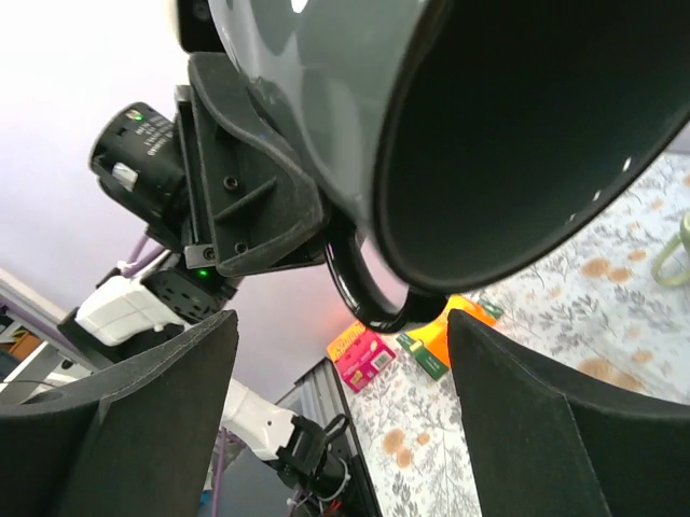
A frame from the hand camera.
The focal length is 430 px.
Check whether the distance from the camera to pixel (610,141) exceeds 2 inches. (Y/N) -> Y.
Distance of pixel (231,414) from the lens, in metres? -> 0.546 metres.
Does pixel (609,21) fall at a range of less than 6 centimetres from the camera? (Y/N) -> N.
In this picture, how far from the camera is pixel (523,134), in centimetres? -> 11.5 centimetres.
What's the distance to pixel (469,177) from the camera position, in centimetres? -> 11.4 centimetres.
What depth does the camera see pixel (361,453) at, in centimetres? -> 67.7 centimetres.
